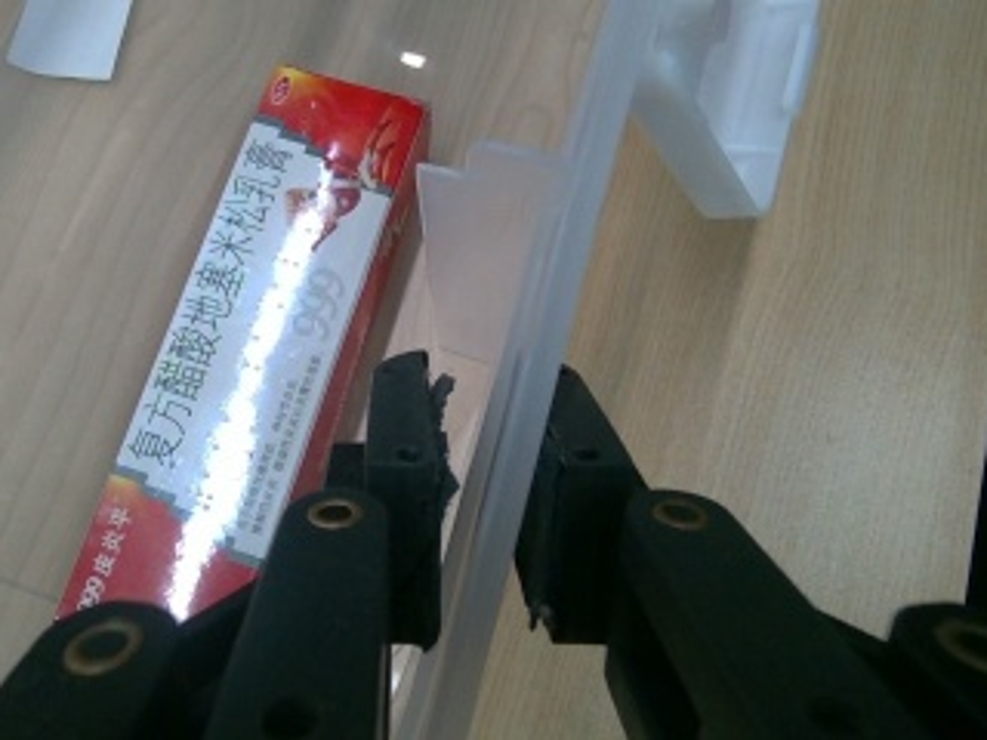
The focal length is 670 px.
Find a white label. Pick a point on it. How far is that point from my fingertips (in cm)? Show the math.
Where the fingertips would meet: pixel (462, 408), depth ≈ 11.2 cm
White label: pixel (69, 35), depth ≈ 20.2 cm
Forward = object depth - fingertip depth = 20.2 - 11.2 = 9.0 cm
Right of the fingertips ≈ -11.1 cm
Down from the fingertips ≈ -10.8 cm
Distance = √(forward² + right² + down²) = √(9.0² + (-11.1)² + (-10.8)²) = 17.9 cm
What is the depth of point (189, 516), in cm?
14.0
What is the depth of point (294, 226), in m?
0.154
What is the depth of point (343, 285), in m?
0.150
